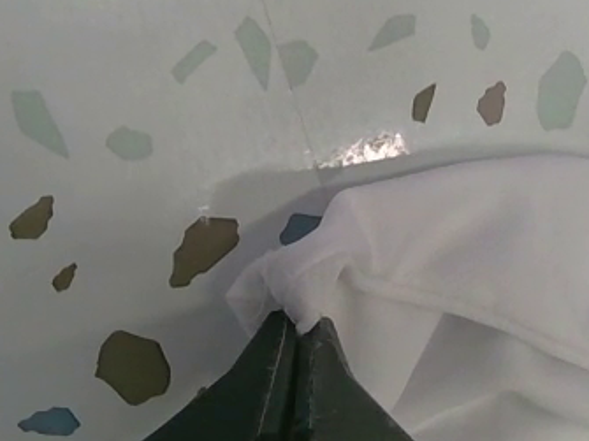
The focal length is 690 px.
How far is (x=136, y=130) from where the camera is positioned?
14.3 centimetres

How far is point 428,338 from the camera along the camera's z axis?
0.17 metres

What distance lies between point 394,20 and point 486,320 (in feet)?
0.25

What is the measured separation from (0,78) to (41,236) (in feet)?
0.10

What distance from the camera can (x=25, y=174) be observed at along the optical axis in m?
0.14

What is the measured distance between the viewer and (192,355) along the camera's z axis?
0.522 ft

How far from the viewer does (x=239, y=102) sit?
0.15 m

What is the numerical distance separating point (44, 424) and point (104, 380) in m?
0.01

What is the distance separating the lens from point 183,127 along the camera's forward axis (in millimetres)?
146

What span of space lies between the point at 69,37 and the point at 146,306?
5.8cm

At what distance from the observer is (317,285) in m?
0.15

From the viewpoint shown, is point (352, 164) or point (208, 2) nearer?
point (208, 2)

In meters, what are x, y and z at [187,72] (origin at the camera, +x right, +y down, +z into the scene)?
(-0.022, -0.031, 0.144)

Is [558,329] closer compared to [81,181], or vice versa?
[81,181]

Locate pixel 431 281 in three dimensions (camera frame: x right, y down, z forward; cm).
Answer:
(3.3, 1.5, 16.4)

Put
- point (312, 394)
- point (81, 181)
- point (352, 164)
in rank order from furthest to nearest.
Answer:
point (352, 164) > point (81, 181) > point (312, 394)

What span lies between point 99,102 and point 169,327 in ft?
0.17

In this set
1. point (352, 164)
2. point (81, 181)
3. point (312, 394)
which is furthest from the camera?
point (352, 164)

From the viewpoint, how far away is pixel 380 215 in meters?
0.16

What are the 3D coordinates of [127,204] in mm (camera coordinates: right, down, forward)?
(-35, -3, 146)

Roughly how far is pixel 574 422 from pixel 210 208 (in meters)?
0.11

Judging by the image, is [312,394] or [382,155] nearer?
[312,394]

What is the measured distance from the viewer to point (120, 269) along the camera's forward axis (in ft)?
0.49
